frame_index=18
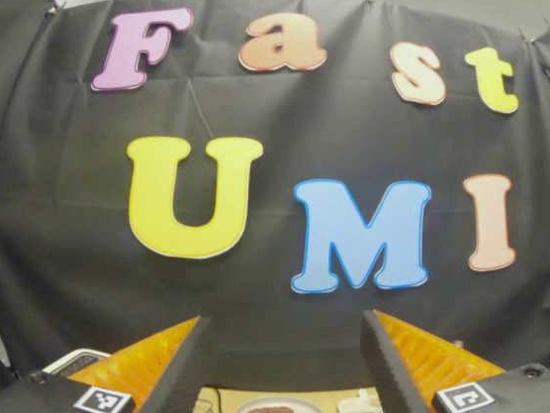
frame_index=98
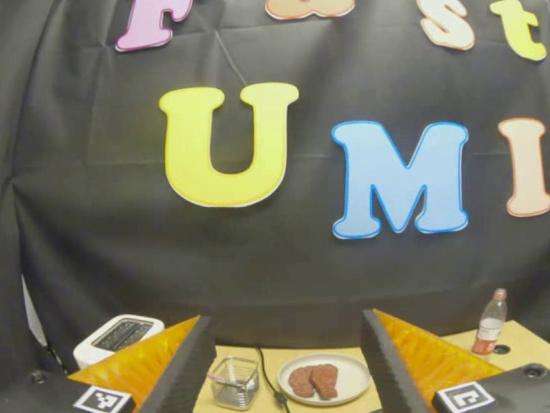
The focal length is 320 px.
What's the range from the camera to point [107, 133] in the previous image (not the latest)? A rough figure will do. Close to 0.79 m.
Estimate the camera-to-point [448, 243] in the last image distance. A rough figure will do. Close to 0.75 m.
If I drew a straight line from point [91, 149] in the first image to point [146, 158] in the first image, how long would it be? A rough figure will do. Roughly 0.19 m in a straight line.
